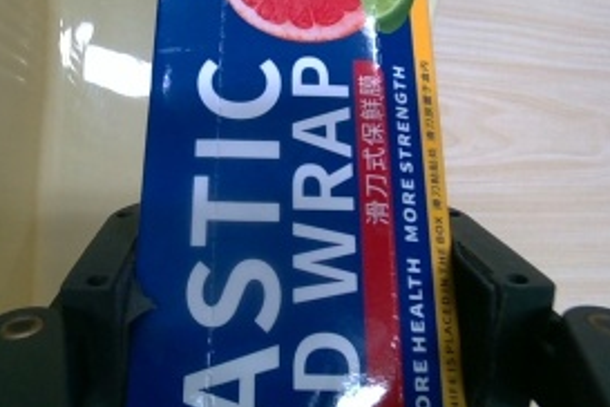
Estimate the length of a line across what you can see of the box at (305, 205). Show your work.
Real span: about 5.4 cm
Edge pixels: (141, 205), (445, 205)
Span in the image = 445 - 141 = 304 px
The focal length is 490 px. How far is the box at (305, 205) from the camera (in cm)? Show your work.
Depth = focal length * real span / span in the image = 490 * 5.4 / 304 = 8.7 cm
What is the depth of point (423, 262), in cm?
8.3
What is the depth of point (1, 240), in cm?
21.5
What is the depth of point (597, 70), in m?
0.341
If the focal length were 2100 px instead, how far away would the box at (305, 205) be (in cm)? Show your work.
Depth = focal length * real span / span in the image = 2100 * 5.4 / 304 = 37.3 cm
